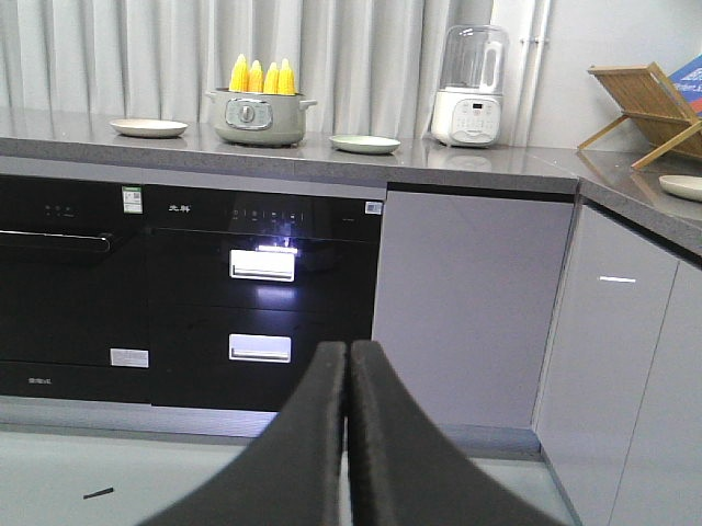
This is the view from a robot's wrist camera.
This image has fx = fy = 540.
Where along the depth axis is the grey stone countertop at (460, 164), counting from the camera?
138.3 cm
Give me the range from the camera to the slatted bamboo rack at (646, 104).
158.5 cm
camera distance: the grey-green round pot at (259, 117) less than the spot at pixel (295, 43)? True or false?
True
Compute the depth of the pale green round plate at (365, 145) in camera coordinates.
141.3 cm
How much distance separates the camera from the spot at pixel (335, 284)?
140.6 cm
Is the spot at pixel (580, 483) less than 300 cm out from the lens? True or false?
True
